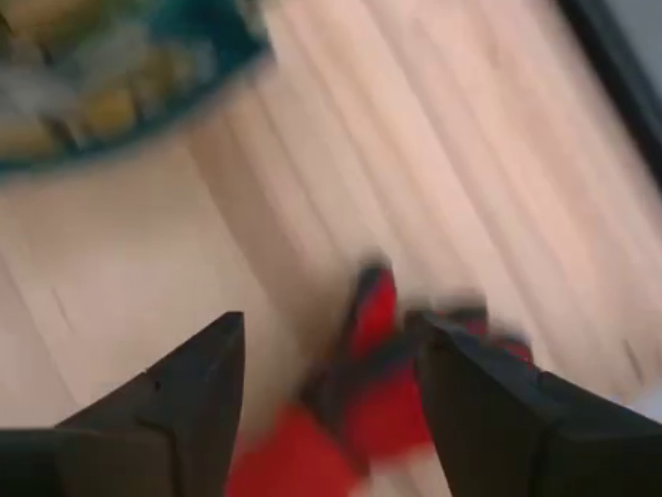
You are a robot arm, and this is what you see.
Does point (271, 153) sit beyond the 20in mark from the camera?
nope
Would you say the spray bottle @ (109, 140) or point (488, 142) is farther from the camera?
The camera can't see the spray bottle from here.
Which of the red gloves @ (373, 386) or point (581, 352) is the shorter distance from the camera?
the red gloves @ (373, 386)
